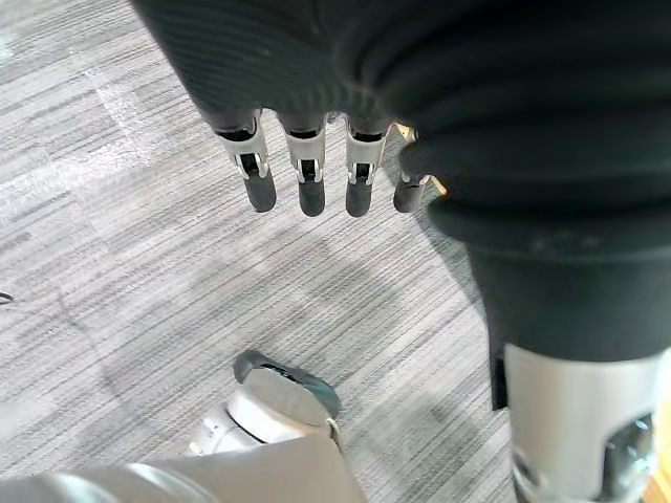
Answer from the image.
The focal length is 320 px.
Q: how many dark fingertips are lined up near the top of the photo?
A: there are four of them.
Q: From the viewpoint of this shot, is the spot at x=439, y=228 under 4 inches away? (yes/no)
A: yes
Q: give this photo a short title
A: robot hand above the ground
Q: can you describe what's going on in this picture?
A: a black robotic hand with silver and dark finger segments hangs over a grey streaky floor. a thick black ribbed sleeve and a shiny metal part fill the right side, and more silver and black robot parts show at the bottom. there's a bit of yellow peeking out near the right edge.
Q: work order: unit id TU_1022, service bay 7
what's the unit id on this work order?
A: TU_1022
Q: Work out how far the spot at x=237, y=285 is from the spot at x=245, y=70.
A: approximately 18.6 inches
